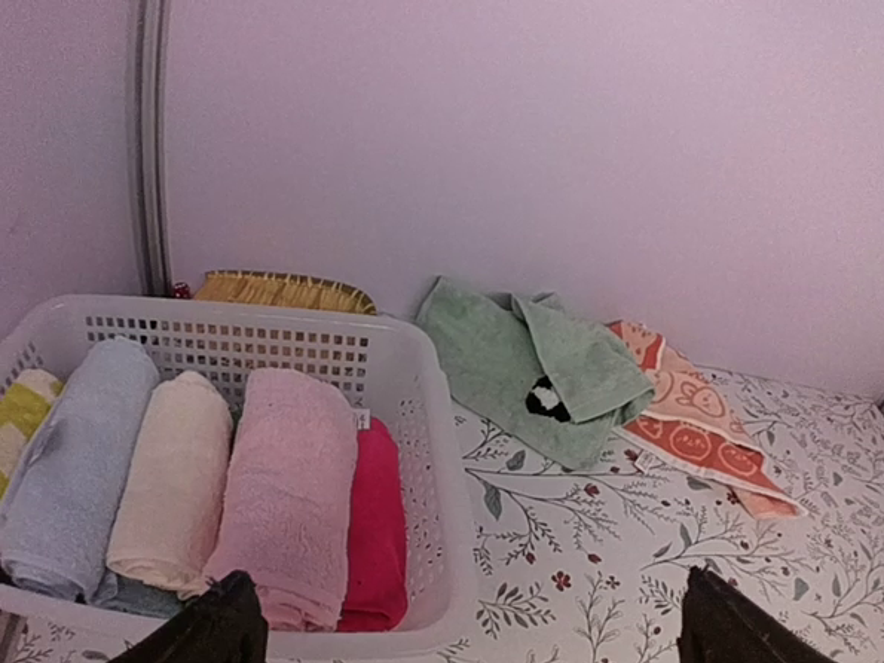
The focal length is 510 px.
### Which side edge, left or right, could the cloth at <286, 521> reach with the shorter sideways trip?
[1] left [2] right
[1]

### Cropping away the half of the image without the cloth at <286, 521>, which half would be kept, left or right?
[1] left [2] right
[1]

